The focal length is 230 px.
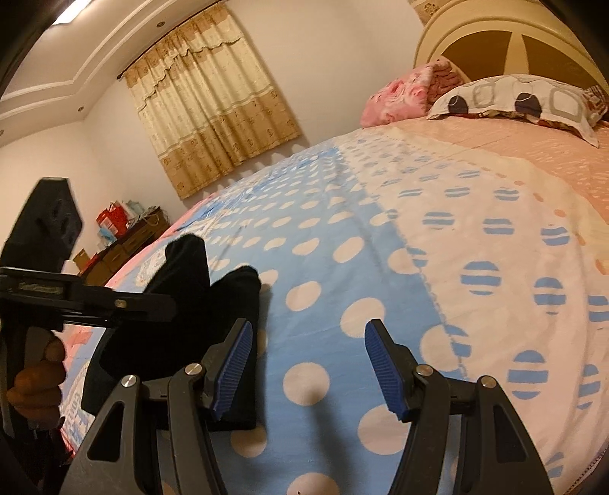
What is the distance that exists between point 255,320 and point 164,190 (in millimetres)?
2787

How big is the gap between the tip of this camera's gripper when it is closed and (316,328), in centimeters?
3.7

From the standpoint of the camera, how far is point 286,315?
0.607ft

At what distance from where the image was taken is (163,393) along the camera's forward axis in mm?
60

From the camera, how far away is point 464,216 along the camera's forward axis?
0.174 m

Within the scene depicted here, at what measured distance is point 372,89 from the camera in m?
1.733

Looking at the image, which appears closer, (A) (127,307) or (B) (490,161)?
(A) (127,307)

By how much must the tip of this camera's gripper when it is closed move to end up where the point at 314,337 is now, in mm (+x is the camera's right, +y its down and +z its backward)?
(4, 17, -30)

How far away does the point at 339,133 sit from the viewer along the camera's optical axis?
6.574 feet

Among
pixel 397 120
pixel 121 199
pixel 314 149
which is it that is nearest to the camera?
pixel 397 120

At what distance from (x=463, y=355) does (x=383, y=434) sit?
0.062 m

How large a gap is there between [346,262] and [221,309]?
0.116m

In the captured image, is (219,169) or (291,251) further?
(219,169)

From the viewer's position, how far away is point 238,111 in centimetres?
184.1

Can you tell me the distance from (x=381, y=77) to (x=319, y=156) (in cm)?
178.0

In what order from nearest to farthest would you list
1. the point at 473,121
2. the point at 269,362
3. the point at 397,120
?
the point at 269,362
the point at 473,121
the point at 397,120

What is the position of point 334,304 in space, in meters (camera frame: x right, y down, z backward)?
(0.020, 0.032, -0.172)

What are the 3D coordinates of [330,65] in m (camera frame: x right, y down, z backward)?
(0.223, -1.855, -1.624)

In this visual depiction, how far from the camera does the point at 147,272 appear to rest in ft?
1.819

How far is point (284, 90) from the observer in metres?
1.781

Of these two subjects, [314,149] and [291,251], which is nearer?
[291,251]

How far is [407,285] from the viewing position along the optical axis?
0.155 meters

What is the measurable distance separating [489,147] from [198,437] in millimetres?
466

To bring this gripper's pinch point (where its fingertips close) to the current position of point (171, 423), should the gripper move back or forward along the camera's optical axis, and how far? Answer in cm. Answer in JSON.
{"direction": "back", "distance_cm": 8.5}

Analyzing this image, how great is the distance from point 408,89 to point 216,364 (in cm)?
116.0

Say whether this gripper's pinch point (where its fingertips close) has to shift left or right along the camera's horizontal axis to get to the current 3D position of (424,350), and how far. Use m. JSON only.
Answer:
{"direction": "right", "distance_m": 0.066}

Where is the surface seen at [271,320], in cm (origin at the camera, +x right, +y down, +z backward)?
(-3.0, 4.9, -18.8)
